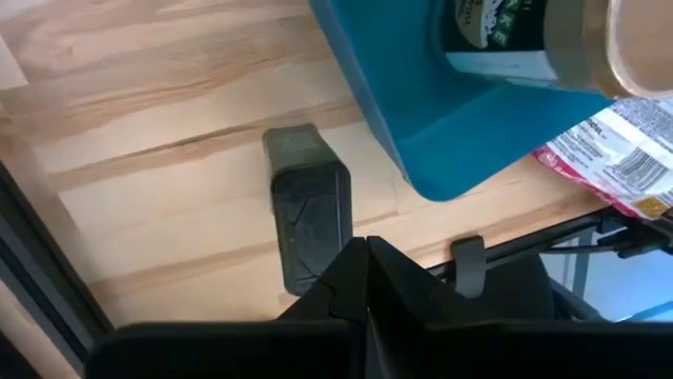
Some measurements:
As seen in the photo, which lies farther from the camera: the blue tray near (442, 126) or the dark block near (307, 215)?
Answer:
blue tray
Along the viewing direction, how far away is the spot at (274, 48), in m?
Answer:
0.184
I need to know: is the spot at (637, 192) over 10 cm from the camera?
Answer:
Yes
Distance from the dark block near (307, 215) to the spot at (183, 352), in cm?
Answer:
9.8
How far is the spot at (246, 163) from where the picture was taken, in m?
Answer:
0.204
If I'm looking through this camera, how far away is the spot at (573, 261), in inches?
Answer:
11.6
